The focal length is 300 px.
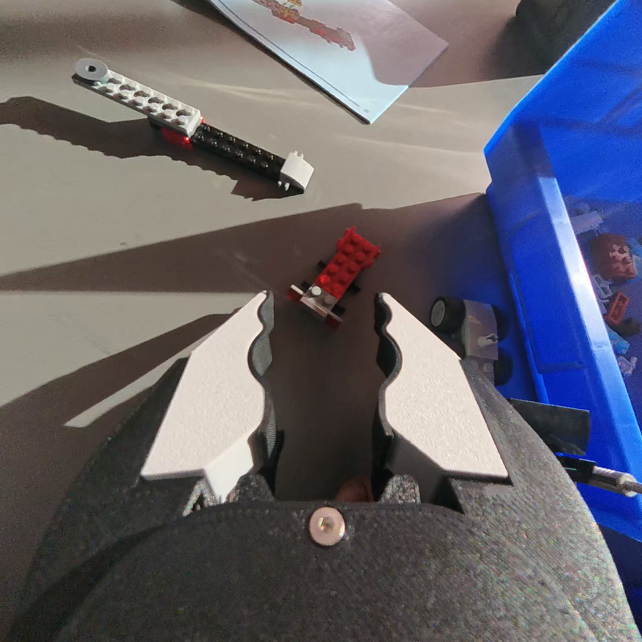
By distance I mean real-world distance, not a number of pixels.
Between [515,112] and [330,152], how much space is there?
0.106 meters

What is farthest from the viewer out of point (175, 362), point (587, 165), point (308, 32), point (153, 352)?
point (308, 32)

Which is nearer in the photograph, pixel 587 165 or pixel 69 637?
pixel 69 637

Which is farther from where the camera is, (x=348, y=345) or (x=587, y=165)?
(x=587, y=165)

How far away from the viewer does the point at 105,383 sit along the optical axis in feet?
0.452

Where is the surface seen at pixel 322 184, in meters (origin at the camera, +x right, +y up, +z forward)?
(0.001, 0.087, 0.189)

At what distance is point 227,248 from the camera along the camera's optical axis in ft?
0.546

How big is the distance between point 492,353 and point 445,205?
0.109 m

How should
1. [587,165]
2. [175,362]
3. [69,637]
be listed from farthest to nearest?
1. [587,165]
2. [175,362]
3. [69,637]

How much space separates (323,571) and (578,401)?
0.451 ft

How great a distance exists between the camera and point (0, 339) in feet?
0.449

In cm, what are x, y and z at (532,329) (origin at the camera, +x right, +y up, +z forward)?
(10.7, -0.4, 14.8)

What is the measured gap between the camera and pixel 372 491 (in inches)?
5.52

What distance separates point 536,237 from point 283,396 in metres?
0.151

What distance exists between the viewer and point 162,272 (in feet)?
0.515

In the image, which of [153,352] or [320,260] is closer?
[153,352]

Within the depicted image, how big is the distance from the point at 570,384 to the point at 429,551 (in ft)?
0.409

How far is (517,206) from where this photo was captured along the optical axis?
0.521 feet

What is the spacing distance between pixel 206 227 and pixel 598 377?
20.1cm

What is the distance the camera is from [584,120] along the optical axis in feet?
0.533

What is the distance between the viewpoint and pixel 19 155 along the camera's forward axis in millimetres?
164

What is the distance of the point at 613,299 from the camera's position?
0.188 m

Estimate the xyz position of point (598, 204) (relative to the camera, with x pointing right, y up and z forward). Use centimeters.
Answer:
(20.8, 8.7, 21.7)
